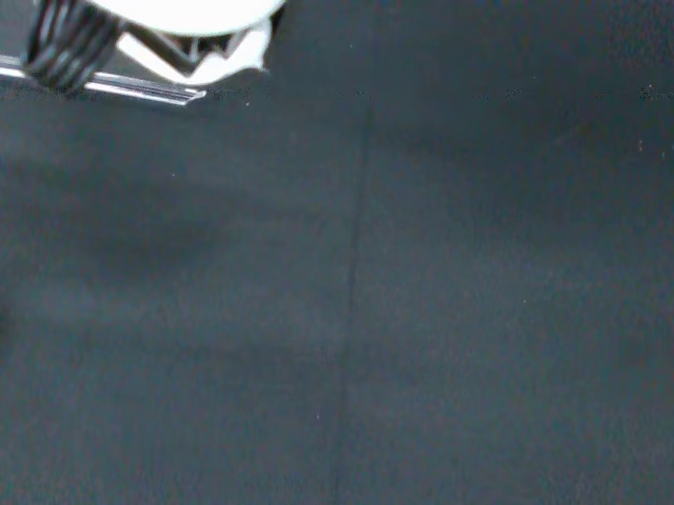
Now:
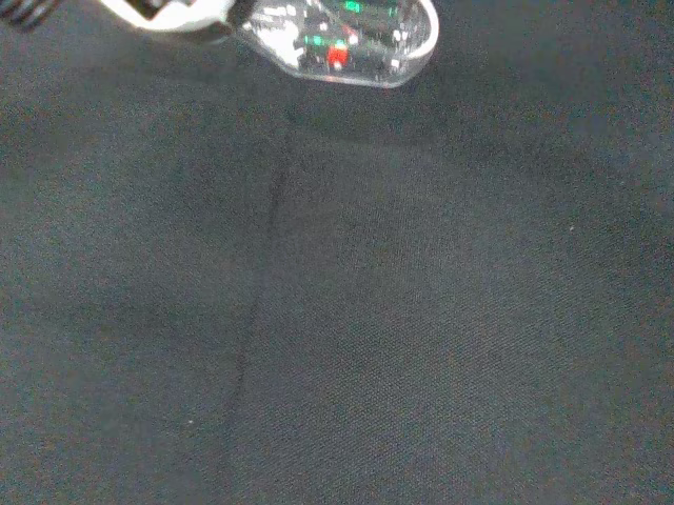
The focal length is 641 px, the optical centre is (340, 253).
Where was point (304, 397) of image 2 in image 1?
[381, 400]
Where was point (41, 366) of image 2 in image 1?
[219, 382]
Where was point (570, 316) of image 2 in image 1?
[529, 352]
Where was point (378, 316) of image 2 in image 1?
[419, 351]
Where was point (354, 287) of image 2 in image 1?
[403, 334]
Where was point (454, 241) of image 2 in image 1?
[460, 306]
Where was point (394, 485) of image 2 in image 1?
[437, 450]
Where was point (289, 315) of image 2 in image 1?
[366, 351]
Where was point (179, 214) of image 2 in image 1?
[292, 286]
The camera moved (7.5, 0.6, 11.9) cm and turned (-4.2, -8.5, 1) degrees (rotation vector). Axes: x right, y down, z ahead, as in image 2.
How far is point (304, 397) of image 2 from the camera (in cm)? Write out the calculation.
Same point in image 1: (381, 400)
Lens distortion: small
With the camera's turn undone = (381, 400) rotated by (4.2, 8.5, -1) degrees = (479, 352)
Disparity in x = 479 − 304 = 175 px
Pixels from centre = 479 − 340 = 139 px
Depth = (focal length × move right − pixels from centre × move ahead) ÷ disparity = (641 × 7.5 − 139 × 11.9) ÷ 175 = (4807.5 − 1654.1) ÷ 175 = 3153.4 ÷ 175 = 18.0 cm
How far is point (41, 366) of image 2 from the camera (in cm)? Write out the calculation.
Same point in image 1: (219, 382)
Lens distortion: small
With the camera's turn undone = (219, 382) rotated by (4.2, 8.5, -1) degrees = (318, 333)
Disparity in x = 318 − 41 = 277 px
Pixels from centre = 318 − 340 = -22 px
Depth = (focal length × move right − pixels from centre × move ahead) ÷ disparity = (641 × 7.5 − (-22) × 11.9) ÷ 277 = (4807.5 − (-261.8)) ÷ 277 = 5069.3 ÷ 277 = 18.3 cm
